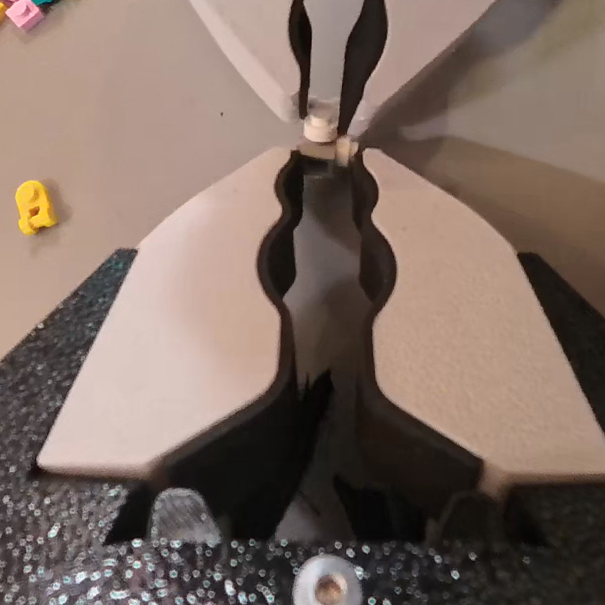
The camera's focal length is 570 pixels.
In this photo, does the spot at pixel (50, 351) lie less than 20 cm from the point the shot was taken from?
yes
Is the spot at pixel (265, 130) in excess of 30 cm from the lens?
no
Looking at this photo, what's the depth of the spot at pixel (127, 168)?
roughly 15.2 cm
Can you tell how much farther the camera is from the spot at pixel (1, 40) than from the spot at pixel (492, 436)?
roughly 9.3 cm
